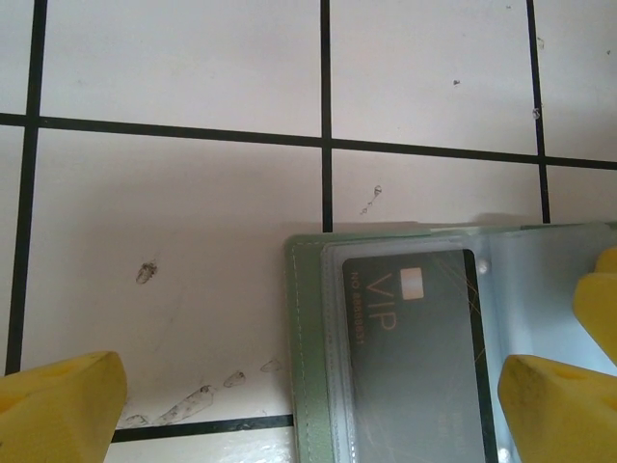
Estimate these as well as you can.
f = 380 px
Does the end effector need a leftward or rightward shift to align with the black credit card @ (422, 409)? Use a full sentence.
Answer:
Horizontally, the black credit card @ (422, 409) is offset from the gripper to the right.
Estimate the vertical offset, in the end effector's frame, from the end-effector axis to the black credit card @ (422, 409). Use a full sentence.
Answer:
In gripper coordinates, the vertical delta from the gripper's pointing axis to the black credit card @ (422, 409) is 0.04 meters down.
